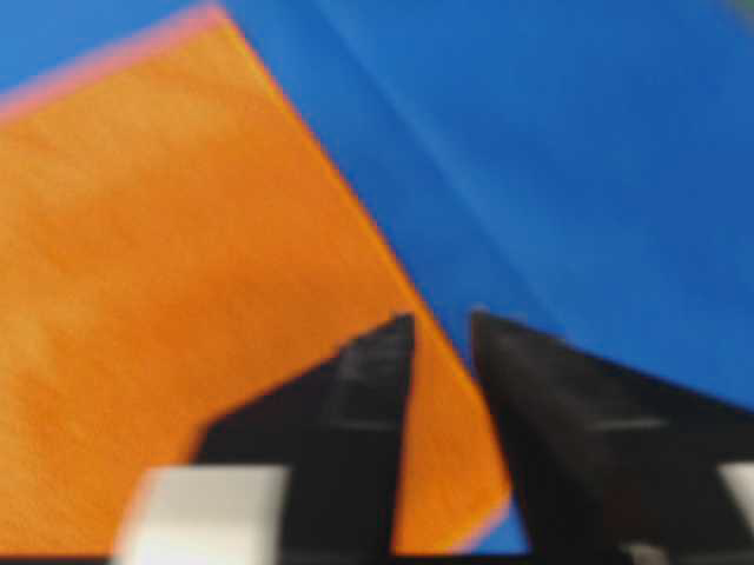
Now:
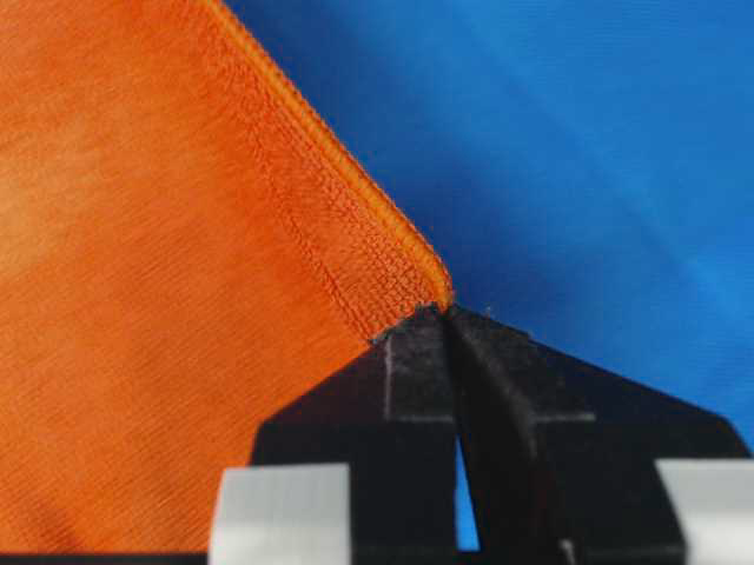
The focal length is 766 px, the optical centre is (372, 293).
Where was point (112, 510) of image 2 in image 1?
out of view
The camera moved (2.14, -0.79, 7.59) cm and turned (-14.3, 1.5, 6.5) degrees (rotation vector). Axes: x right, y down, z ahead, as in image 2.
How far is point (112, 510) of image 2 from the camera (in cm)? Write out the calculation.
Match in image 1: out of view, so can't triangulate
Estimated depth ≈ 18.8 cm
